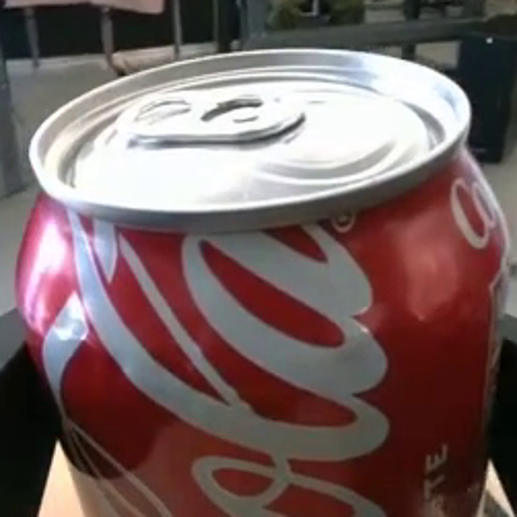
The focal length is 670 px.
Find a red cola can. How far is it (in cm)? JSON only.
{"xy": [264, 359], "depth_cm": 6.7}
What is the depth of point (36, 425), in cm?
8.8
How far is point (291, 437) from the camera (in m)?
0.069
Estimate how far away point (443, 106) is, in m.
0.084
